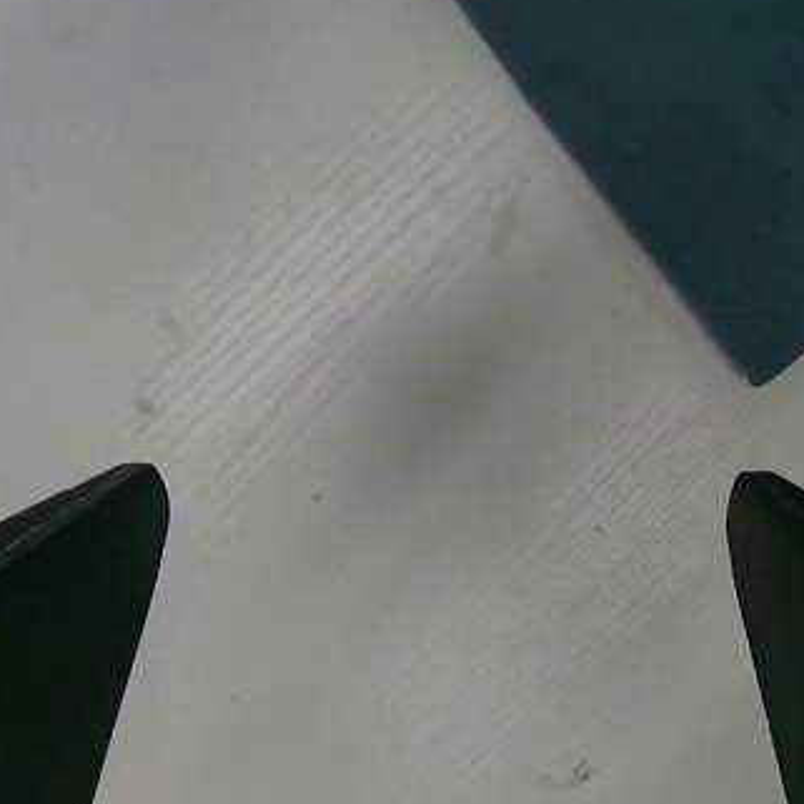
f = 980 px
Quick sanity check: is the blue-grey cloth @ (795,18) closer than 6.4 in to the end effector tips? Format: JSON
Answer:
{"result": false}
